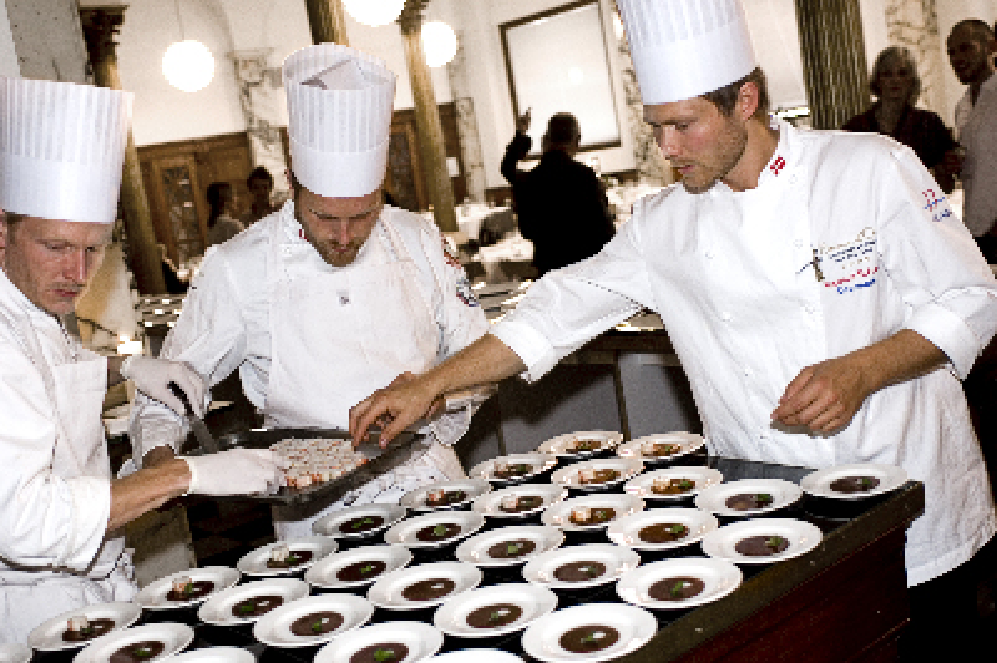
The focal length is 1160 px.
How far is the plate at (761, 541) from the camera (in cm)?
190.5
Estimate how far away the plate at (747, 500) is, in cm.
211.6
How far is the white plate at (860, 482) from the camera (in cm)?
210.9
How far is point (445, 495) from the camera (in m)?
2.407
